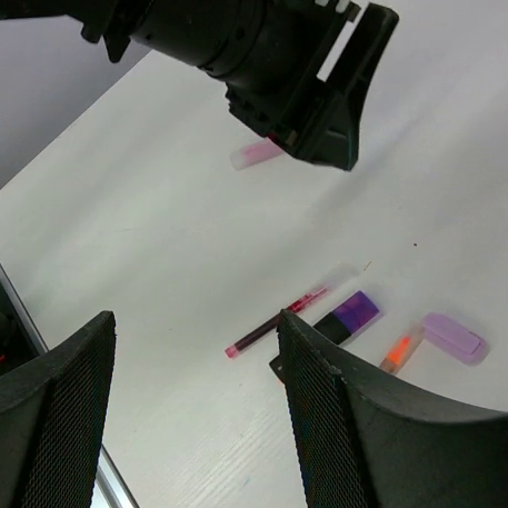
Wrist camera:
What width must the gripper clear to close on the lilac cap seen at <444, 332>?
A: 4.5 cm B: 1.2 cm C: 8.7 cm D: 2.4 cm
D: 2.4 cm

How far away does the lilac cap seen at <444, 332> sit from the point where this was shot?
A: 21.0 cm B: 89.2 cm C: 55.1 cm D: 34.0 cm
D: 34.0 cm

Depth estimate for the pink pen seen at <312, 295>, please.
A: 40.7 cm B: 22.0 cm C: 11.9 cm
A: 40.7 cm

